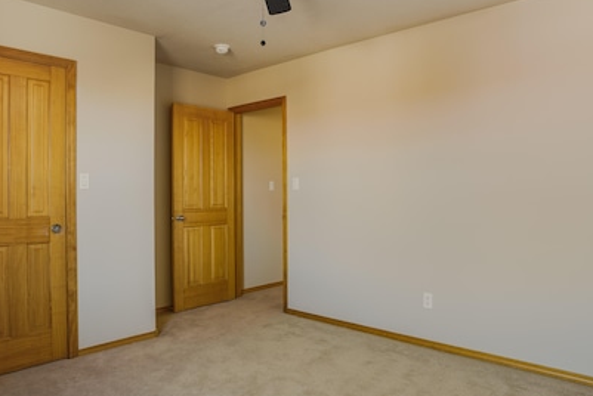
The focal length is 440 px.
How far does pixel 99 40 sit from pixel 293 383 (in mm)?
2918

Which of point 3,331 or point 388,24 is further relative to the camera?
point 388,24

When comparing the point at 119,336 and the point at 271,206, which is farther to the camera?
the point at 271,206

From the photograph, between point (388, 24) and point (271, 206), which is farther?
point (271, 206)

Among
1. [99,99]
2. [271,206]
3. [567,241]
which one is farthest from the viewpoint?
[271,206]

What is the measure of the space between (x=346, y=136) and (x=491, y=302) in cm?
180

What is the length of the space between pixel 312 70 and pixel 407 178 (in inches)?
57.3

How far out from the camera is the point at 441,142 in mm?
3376

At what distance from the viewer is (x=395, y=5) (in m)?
3.08

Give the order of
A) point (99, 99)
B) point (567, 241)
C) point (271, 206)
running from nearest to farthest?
point (567, 241), point (99, 99), point (271, 206)

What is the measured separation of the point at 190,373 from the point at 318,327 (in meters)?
1.38

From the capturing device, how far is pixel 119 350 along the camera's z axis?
3.37m

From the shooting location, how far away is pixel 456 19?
10.8 ft

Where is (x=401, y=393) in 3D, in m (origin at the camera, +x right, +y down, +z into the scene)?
(0.63, 1.18, 2.66)

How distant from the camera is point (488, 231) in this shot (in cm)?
317

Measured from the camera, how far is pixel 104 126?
11.2 feet

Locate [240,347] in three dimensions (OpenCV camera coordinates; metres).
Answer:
(-0.44, 1.16, 3.39)

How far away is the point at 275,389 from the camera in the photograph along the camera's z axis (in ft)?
8.86

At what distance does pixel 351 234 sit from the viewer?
3.95 meters

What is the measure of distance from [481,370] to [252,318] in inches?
81.0

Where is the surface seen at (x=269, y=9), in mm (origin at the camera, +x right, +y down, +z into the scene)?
(-149, -1044, 2389)

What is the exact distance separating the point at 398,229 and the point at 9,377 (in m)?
2.98

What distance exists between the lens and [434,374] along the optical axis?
2.93 m
